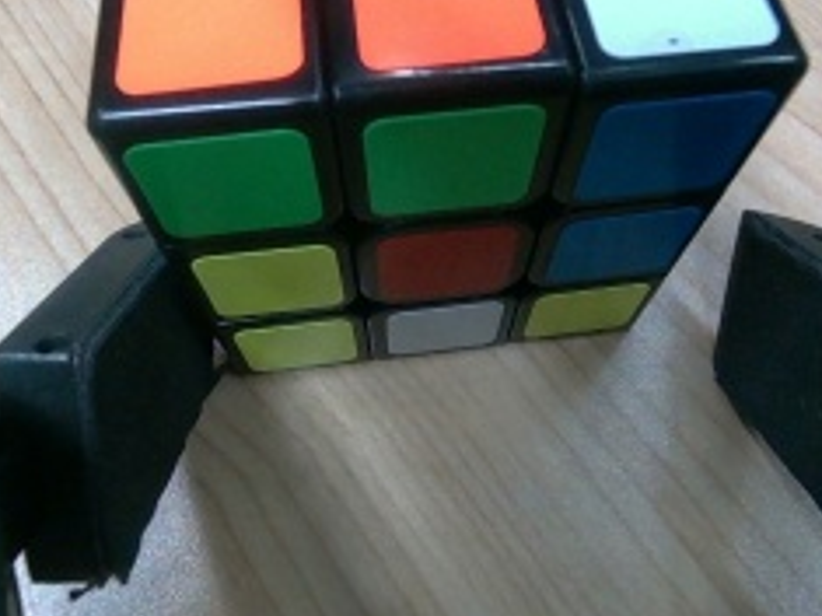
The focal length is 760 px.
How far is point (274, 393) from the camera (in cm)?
10.3
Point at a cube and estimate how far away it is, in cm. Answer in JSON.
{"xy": [421, 36], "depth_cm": 5.4}
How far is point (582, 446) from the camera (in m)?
0.099
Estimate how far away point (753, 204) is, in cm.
11.6
